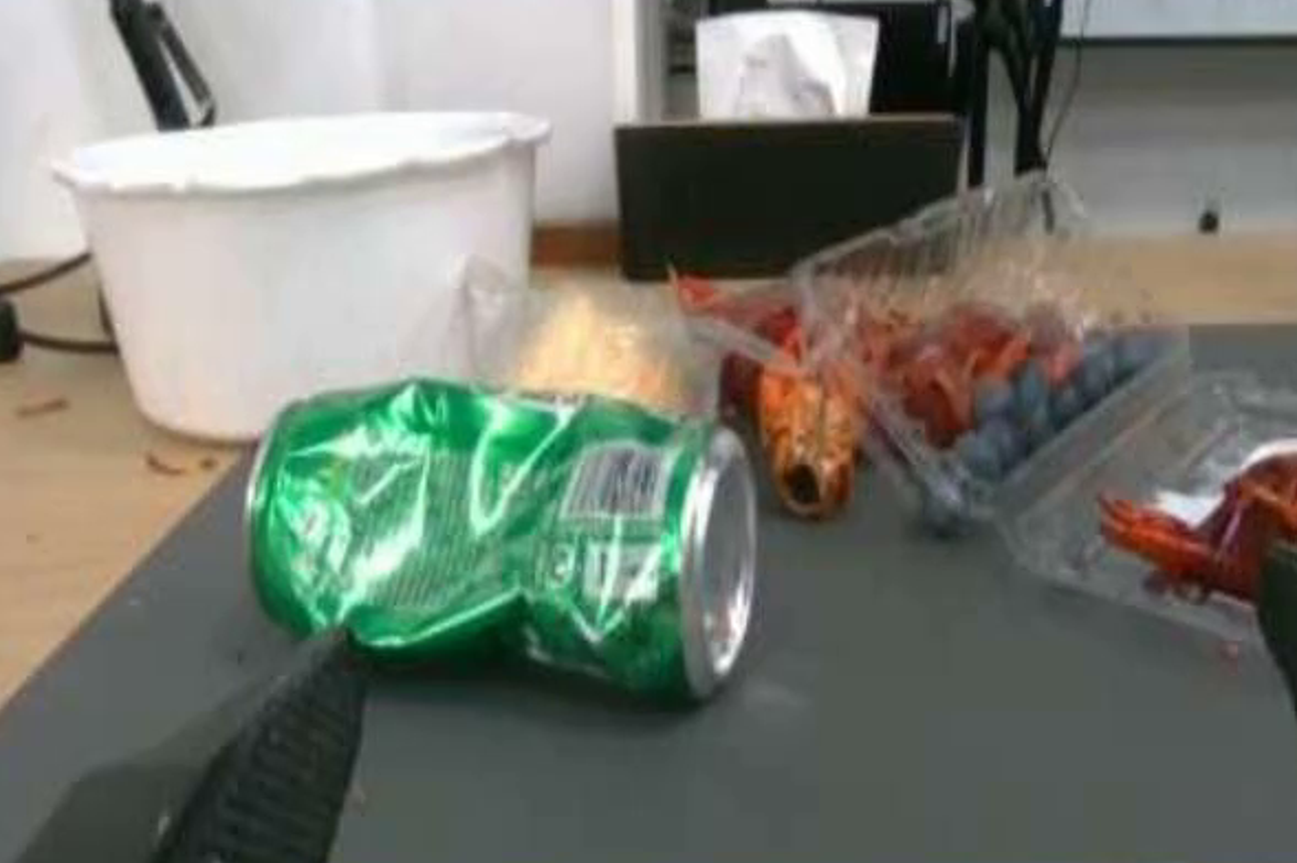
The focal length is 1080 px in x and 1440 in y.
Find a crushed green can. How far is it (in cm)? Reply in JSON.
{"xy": [505, 533], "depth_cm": 29.9}
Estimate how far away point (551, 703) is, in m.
0.295
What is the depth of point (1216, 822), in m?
0.248
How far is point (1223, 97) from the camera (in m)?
2.646
